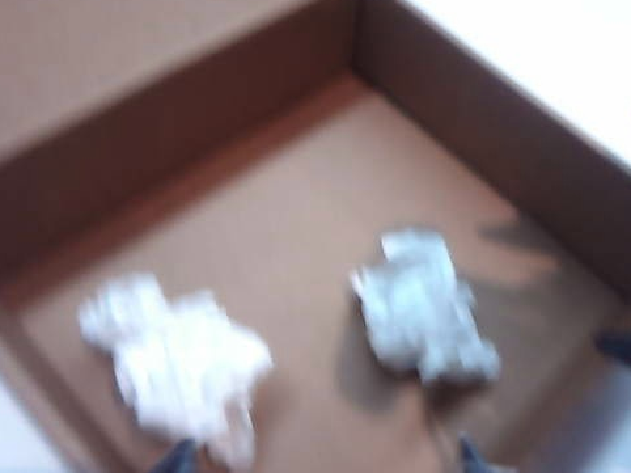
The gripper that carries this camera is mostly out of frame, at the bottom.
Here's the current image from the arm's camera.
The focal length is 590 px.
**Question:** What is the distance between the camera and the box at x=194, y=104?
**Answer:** about 23.9cm

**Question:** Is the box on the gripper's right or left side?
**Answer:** left

